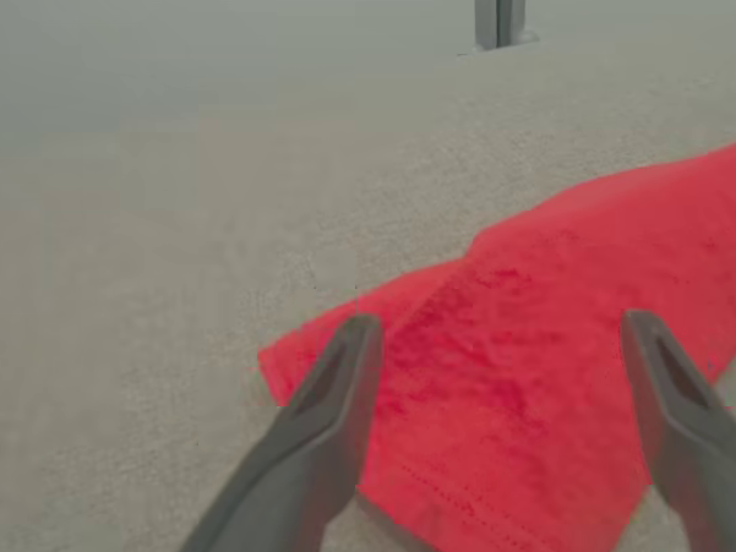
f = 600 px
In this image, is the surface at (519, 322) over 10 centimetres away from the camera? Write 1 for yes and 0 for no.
1
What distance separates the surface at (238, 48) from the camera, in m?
0.653 metres.
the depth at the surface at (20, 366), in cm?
25.0 centimetres.
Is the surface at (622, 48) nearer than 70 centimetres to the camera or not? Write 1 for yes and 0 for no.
1
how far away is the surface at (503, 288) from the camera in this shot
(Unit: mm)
183 millimetres.
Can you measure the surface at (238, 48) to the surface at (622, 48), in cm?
39.6 centimetres.
